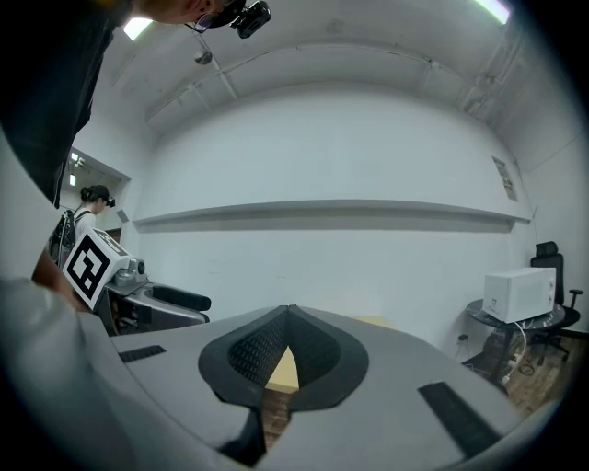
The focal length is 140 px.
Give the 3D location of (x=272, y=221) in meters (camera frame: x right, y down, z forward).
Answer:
(-0.160, -0.107, 1.021)

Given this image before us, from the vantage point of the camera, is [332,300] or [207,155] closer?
[332,300]

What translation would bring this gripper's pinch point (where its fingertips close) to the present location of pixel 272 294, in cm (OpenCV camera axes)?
(-14.6, 36.8, 83.1)

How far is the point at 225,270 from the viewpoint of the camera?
1.034m

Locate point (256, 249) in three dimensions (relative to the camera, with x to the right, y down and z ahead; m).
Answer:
(-0.284, 0.105, 1.011)

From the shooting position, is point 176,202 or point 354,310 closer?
point 354,310

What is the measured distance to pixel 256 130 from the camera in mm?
1034

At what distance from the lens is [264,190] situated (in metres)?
0.900

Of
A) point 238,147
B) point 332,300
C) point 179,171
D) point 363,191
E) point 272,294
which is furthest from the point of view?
point 179,171

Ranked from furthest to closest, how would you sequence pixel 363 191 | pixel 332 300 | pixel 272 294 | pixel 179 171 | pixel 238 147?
pixel 179 171, pixel 238 147, pixel 272 294, pixel 332 300, pixel 363 191

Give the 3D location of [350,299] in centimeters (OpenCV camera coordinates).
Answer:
(36.6, 42.0, 83.4)

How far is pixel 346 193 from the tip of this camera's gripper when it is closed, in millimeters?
823

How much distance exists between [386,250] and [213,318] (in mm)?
1463

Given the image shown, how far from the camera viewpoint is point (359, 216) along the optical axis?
913 mm

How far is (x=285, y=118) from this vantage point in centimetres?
100.4

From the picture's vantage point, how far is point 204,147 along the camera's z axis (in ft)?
3.714

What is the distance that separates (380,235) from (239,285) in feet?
3.564

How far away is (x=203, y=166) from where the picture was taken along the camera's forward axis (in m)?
1.074

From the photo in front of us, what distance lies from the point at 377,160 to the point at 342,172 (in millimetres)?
279

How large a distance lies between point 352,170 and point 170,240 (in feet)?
5.993

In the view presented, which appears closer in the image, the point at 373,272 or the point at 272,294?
the point at 373,272

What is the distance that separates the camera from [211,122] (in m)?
1.219

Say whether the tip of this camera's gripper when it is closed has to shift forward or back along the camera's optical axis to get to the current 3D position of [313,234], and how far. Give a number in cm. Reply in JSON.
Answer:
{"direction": "forward", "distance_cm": 84.6}

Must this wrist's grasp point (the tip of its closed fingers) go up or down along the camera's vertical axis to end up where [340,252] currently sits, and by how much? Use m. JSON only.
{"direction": "down", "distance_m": 0.060}

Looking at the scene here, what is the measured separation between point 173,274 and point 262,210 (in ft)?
3.871

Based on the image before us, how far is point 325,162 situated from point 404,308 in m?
1.139

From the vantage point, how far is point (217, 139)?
1.116m
